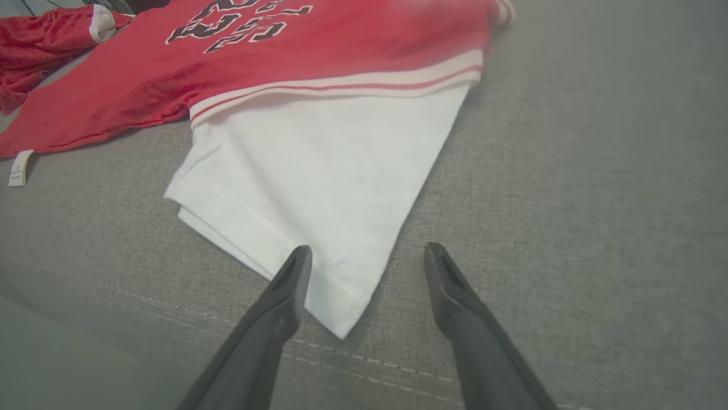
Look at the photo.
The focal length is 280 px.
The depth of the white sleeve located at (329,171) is 0.129 m.
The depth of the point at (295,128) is 0.141 m.
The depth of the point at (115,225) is 0.157 m.
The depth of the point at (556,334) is 0.084 m.
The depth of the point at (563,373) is 0.080 m.
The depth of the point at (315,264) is 0.114 m.
